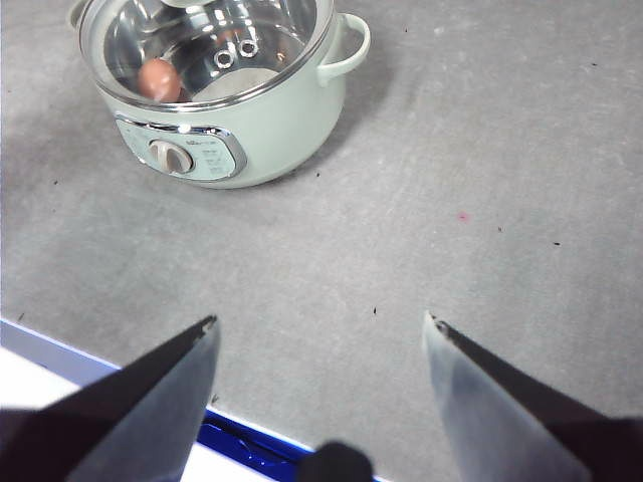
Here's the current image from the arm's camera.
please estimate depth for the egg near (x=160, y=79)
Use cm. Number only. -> 45.3
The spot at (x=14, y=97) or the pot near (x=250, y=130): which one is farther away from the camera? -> spot at (x=14, y=97)
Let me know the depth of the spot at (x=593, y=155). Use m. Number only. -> 0.471
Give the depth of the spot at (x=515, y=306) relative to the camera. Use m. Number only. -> 0.409
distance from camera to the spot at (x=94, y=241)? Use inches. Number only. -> 18.7
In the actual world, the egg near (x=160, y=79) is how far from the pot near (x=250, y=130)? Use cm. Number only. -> 13.1
